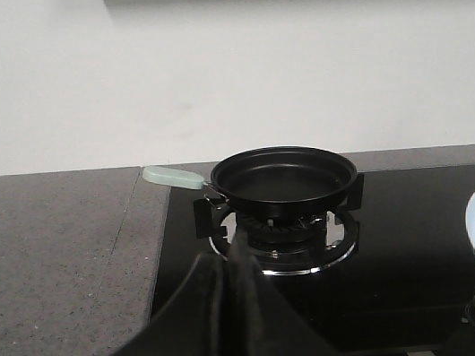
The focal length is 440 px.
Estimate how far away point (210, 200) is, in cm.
49.7
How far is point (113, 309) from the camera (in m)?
0.44
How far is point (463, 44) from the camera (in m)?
0.72
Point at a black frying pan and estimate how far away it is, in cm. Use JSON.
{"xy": [282, 183], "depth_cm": 54.2}
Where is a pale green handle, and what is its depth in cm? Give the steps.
Position in the image: (171, 178)
Endpoints: (142, 172), (204, 183)
Size in the image = sqrt((204 - 142)**2 + (183 - 172)**2) = 63 px
True size ~ 6.5 cm
Depth = focal length * true size / size in the image = 440 * 6.5 / 63 = 45.4 cm
